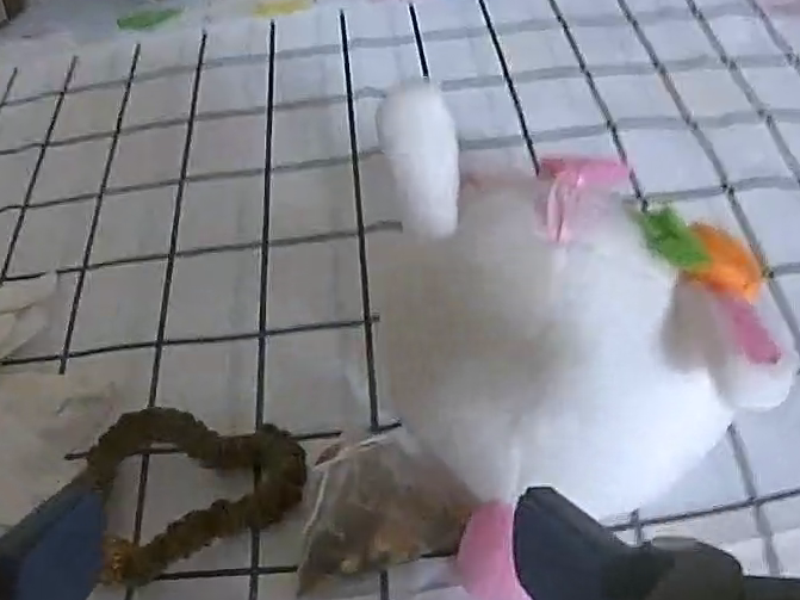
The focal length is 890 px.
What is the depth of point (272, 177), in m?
0.38
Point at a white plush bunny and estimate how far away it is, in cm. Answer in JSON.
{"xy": [546, 350], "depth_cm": 20.7}
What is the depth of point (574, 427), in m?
0.21
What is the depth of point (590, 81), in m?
0.40
